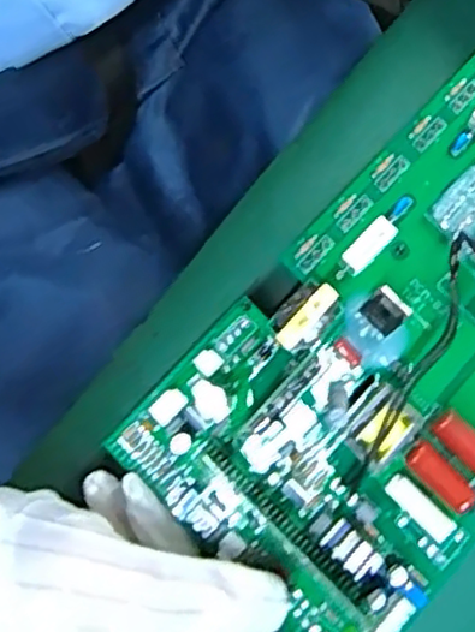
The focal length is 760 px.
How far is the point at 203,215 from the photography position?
0.443 meters

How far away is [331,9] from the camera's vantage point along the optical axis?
1.385ft

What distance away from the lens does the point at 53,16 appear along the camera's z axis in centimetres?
31.6

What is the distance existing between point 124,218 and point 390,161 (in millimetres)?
234

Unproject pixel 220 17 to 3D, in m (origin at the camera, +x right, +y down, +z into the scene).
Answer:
(-0.010, -0.169, 0.411)

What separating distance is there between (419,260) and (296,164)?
0.261ft

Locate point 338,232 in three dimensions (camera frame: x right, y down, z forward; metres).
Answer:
(0.041, -0.034, 0.299)

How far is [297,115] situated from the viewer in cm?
39.9

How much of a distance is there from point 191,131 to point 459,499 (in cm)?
25.2

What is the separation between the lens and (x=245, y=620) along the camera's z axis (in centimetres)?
26.9

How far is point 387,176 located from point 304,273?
0.052 m

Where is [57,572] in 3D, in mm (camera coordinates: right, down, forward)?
(-54, 76, 259)

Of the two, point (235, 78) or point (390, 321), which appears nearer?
point (390, 321)

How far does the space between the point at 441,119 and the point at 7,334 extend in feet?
0.850

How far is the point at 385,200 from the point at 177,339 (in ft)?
0.352

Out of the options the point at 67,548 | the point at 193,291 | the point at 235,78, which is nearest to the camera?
the point at 67,548

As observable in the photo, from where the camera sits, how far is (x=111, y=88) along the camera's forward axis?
0.401 metres

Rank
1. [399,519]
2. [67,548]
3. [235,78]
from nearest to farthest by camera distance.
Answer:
1. [67,548]
2. [399,519]
3. [235,78]

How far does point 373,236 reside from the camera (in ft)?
0.940

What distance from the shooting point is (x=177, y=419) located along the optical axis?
0.976 ft

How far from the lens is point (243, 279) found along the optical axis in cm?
33.6

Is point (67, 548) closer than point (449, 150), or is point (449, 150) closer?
point (67, 548)

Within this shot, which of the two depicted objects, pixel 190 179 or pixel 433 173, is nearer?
pixel 433 173
